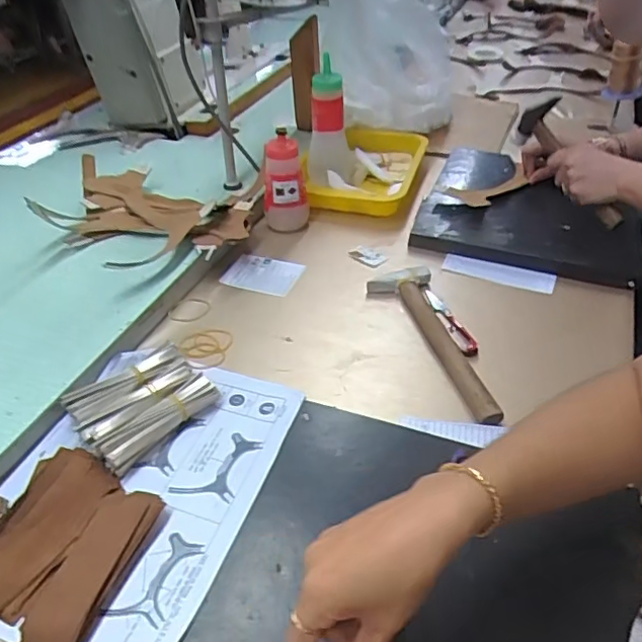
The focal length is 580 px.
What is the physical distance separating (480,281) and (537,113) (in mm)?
274

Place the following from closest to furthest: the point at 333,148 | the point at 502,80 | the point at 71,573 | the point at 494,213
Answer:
the point at 71,573 → the point at 494,213 → the point at 333,148 → the point at 502,80

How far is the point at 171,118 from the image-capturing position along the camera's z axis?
3.415 feet

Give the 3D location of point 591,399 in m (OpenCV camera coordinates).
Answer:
(0.184, 0.053, 0.392)

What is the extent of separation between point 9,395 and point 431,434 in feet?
1.363

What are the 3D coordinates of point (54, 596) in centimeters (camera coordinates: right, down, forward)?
(-20.2, 20.9, 43.7)

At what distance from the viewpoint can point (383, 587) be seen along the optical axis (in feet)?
1.067

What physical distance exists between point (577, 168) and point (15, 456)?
738 mm

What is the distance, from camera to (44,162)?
3.306 feet

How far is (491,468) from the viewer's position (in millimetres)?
361

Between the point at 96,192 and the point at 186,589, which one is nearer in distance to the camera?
the point at 186,589

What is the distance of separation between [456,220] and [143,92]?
23.19 inches

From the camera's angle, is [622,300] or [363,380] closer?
[363,380]

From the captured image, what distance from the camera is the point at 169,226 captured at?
0.782 m

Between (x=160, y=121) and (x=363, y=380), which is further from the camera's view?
(x=160, y=121)

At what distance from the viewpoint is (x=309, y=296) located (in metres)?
0.731

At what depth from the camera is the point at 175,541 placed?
0.481 meters

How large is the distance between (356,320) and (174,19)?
0.581 m

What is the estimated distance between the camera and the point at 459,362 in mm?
633

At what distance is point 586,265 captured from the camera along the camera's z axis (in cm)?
74.9

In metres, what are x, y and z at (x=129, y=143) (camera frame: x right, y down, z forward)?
(-0.343, -0.318, 1.033)

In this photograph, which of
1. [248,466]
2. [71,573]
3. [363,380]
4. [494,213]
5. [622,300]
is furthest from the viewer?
[494,213]

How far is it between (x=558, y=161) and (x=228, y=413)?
55.2cm
